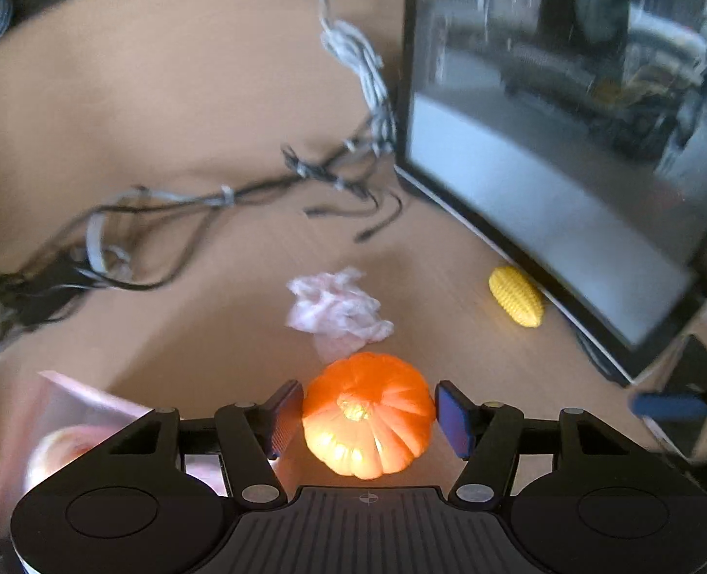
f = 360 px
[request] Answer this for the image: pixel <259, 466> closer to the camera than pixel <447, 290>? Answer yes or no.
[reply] Yes.
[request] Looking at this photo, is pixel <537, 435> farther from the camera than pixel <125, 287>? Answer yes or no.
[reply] No.
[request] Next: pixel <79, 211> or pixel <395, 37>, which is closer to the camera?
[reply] pixel <79, 211>
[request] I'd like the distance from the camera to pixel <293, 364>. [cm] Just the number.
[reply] 27.3
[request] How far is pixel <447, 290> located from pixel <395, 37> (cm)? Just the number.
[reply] 31.7
